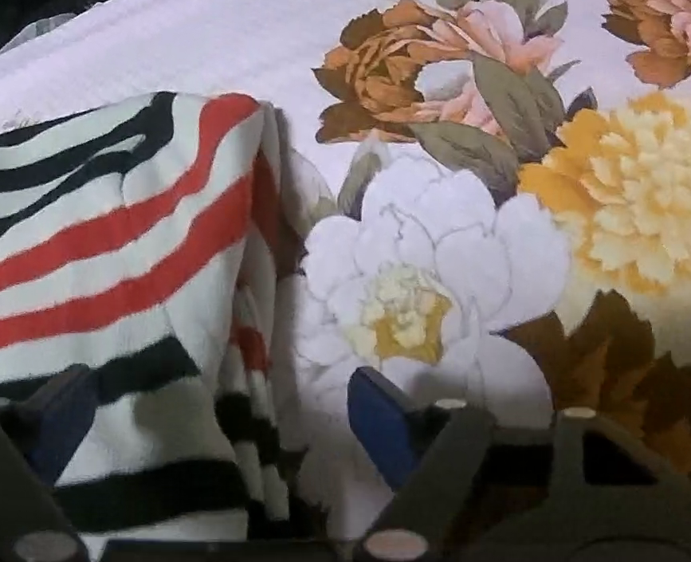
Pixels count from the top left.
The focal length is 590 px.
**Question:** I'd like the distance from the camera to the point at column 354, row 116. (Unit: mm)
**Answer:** 281 millimetres, roughly.

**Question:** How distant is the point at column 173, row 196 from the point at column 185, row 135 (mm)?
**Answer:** Straight line: 37 millimetres.

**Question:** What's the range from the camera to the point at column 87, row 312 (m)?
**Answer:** It's roughly 0.202 metres from the lens.

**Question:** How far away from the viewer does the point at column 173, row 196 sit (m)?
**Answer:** Close to 0.226 metres.

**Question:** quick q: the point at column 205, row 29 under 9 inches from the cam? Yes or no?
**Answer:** No.

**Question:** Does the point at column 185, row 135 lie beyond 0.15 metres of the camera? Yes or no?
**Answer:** Yes.

